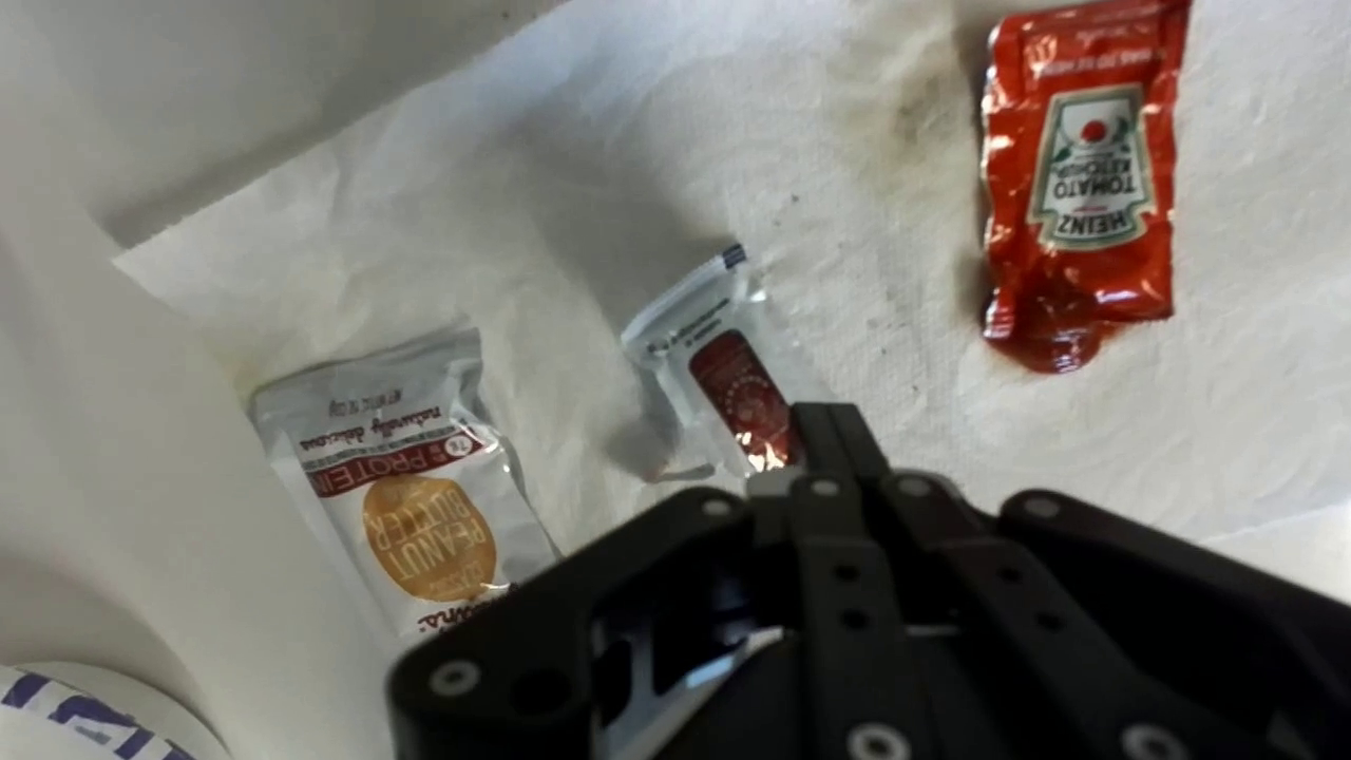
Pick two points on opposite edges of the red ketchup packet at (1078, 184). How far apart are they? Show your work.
Physical span: about 4.1 cm
Opposite edges: (981, 178), (1174, 190)
Span in the image = sqrt((1174 - 981)^2 + (190 - 178)^2) = 193 px
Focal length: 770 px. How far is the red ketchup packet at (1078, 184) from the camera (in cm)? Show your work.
Distance = focal length * physical span / span in the image = 770 * 4.1 / 193 = 16.4 cm
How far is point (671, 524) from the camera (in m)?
0.115
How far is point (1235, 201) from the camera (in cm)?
17.0
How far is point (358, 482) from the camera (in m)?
0.208
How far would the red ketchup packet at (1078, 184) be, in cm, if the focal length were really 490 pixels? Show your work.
Distance = focal length * physical span / span in the image = 490 * 4.1 / 193 = 10.4 cm
